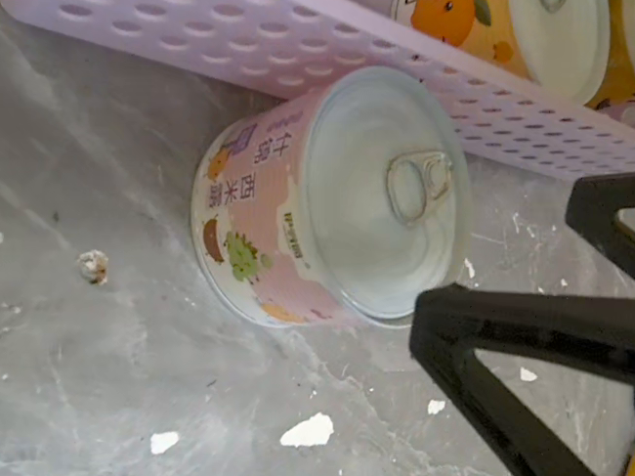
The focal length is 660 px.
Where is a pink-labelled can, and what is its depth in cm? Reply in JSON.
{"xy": [327, 215], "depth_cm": 18.9}
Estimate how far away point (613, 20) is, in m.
0.300
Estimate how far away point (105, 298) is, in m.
0.207
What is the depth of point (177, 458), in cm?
22.4
